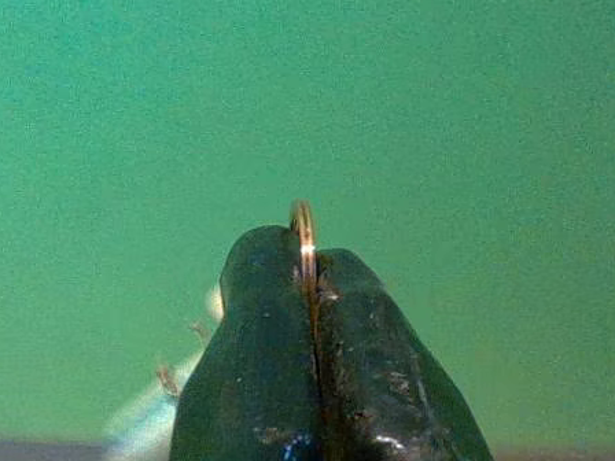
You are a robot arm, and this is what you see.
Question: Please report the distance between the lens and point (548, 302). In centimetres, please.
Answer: 29.7cm

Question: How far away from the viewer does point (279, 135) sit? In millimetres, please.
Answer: 233mm

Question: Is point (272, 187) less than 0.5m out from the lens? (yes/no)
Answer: yes

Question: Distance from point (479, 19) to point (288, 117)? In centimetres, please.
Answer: 8.2cm

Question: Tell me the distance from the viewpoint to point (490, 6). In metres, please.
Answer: 0.217m

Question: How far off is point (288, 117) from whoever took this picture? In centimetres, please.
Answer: 23.0cm

